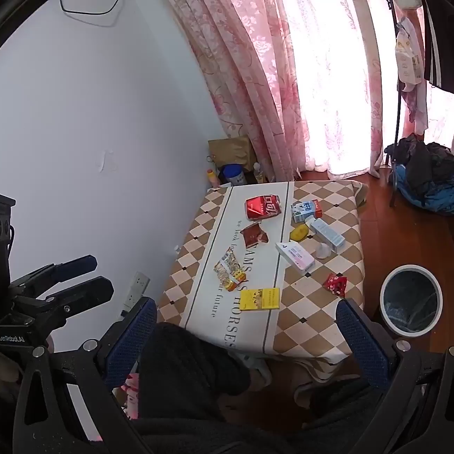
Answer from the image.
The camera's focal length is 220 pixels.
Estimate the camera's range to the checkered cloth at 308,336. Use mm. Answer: ~418 millimetres
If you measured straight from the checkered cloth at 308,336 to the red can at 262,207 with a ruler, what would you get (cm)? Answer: ~38 centimetres
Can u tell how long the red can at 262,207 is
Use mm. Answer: ~101 millimetres
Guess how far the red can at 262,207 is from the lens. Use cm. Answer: ~64 centimetres
